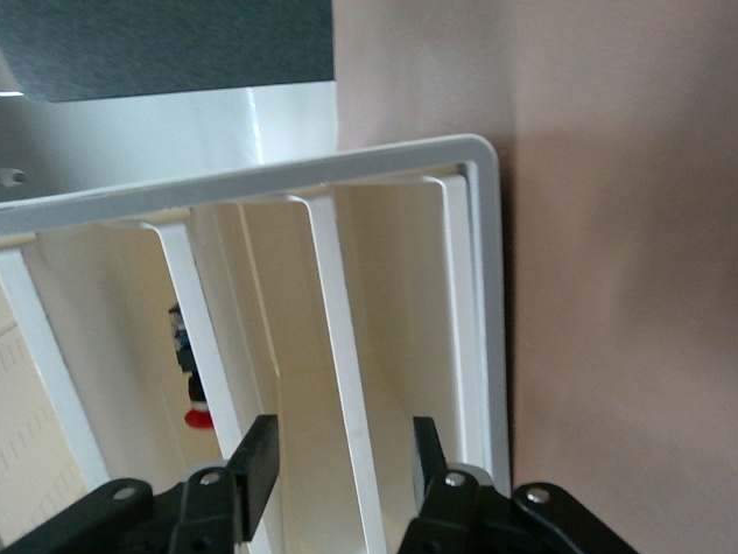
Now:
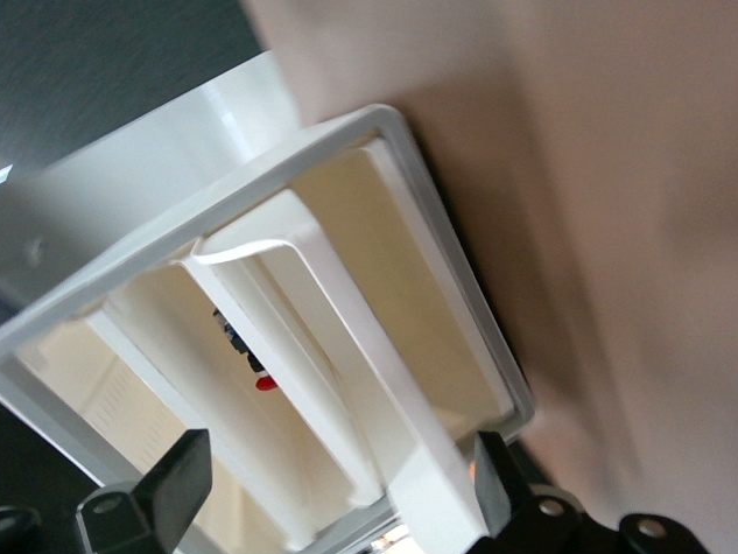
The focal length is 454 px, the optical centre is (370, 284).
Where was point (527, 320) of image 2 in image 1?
[561, 458]
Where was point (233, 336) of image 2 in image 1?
[183, 347]
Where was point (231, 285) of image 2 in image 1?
[208, 282]
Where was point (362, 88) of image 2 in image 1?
[442, 118]
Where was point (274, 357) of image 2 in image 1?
[226, 394]
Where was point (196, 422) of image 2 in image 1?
[86, 446]
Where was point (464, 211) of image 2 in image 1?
[528, 297]
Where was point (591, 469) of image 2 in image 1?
out of view
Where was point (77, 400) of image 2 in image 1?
out of view
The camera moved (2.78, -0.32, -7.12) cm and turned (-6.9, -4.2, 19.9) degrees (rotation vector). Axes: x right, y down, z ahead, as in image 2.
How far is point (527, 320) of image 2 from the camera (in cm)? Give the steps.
Same point in image 1: (561, 458)
Lens distortion: small
Without the rotation = (561, 458) rotated by (6.9, 4.2, -19.9) degrees = (634, 324)
Shift in x = 634 − 527 = 107 px
Pixels from centre = 634 − 370 = 264 px
Depth = (focal length × move right − pixels from centre × move ahead) / shift = (454 × 2.78 − 264 × (-7.12)) / 107 = (1262.12 − (-1879.68)) / 107 = 3141.8 / 107 = 29.4 cm
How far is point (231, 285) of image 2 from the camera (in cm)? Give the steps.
Same point in image 1: (208, 282)
Lens distortion: small
Without the rotation = (208, 282) rotated by (6.9, 4.2, -19.9) degrees = (243, 277)
Shift in x = 243 − 231 = 12 px
Pixels from centre = 243 − 370 = -127 px
Depth = (focal length × move right − pixels from centre × move ahead) / shift = (454 × 2.78 − (-127) × (-7.12)) / 12 = (1262.12 − 904.24) / 12 = 357.88 / 12 = 29.8 cm
